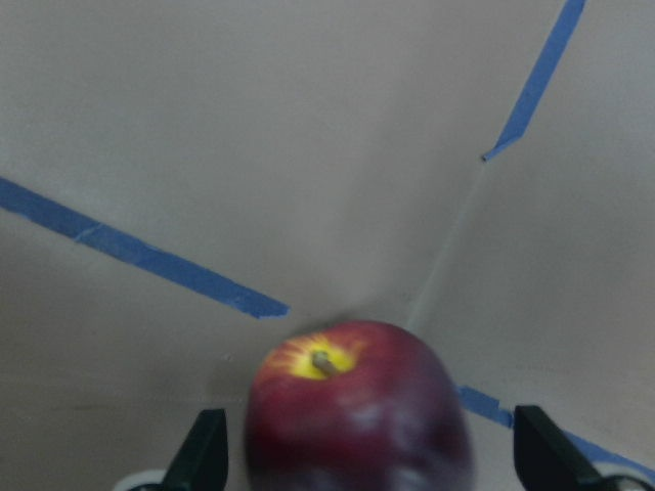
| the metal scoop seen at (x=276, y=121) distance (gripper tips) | no metal scoop in view |
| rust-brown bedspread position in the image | rust-brown bedspread not found |
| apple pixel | (x=358, y=419) |
